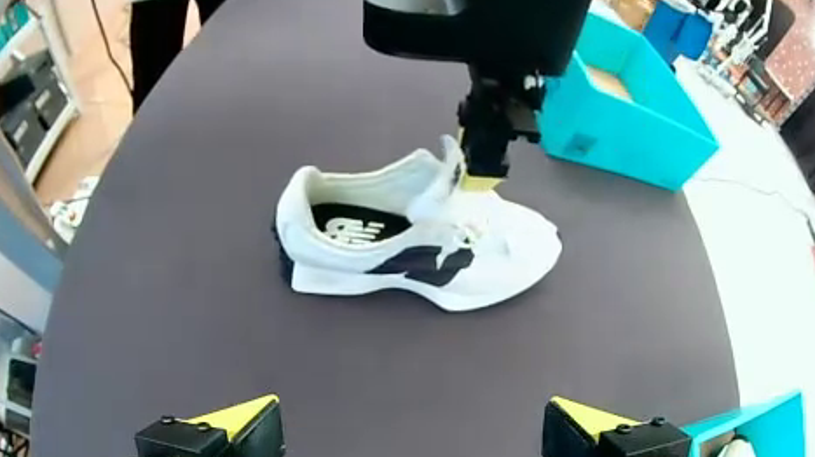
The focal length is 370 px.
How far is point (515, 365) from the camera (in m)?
0.360
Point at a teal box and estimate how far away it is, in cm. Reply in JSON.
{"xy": [653, 138], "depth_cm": 44.6}
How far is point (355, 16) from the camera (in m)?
0.610
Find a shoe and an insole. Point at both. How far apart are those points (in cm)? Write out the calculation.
Shoe: at (431, 260), depth: about 31.4 cm
Insole: at (346, 224), depth: about 34.5 cm
Gap in the image plane: about 8.7 cm
Depth gap = 34.5 - 31.4 = 3.1 cm
Distance = sqrt(gap in the image plane^2 + depth gap^2) = sqrt(8.7^2 + 3.1^2) = 9.2 cm
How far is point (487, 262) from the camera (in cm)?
33.7
